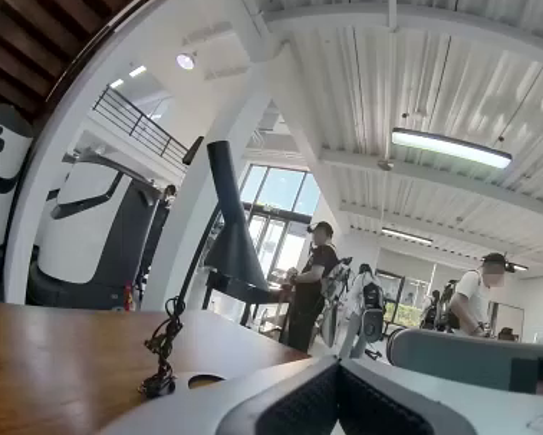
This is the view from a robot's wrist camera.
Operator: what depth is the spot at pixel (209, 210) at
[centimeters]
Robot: 158.5 cm
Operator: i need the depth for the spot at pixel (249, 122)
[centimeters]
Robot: 175.3 cm
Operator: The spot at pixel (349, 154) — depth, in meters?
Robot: 2.971 m
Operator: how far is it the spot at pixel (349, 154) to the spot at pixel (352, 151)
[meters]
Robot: 0.064 m
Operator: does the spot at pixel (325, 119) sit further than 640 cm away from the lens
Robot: Nope
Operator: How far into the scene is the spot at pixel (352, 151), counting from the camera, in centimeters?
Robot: 296.9 cm
